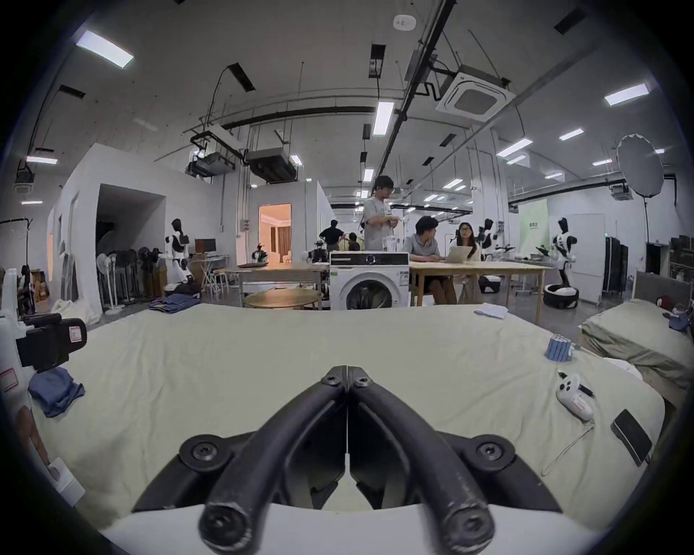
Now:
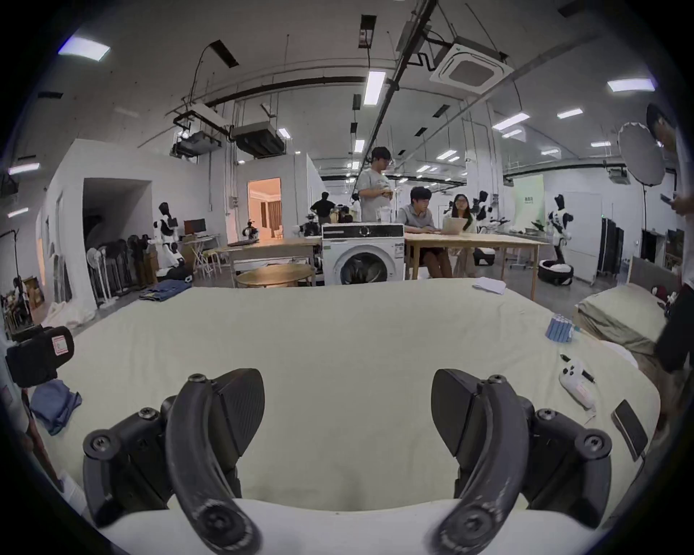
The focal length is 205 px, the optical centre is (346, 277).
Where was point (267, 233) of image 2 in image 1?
[276, 258]
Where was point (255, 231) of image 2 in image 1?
[264, 255]
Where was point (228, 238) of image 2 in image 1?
[237, 260]
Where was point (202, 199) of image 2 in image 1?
[214, 219]
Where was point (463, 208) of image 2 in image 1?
[467, 236]
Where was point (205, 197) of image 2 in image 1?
[217, 218]
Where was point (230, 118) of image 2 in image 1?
[244, 142]
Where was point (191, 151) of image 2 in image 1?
[205, 171]
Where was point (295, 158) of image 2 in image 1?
[306, 185]
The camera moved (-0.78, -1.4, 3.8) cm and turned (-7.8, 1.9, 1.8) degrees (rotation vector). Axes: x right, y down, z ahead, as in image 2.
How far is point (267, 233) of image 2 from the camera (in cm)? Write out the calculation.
Match in image 1: (276, 258)
Lens distortion: small
Without the rotation = (276, 258) rotated by (7.8, -1.9, -1.8) degrees = (266, 231)
Disparity in y = 231 - 233 = -2 px, too small to triangulate
Estimated depth ≈ 643.6 cm
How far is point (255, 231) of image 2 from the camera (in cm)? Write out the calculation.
Match in image 1: (264, 255)
Lens distortion: too large to triangulate
Estimated depth ≈ 349.0 cm
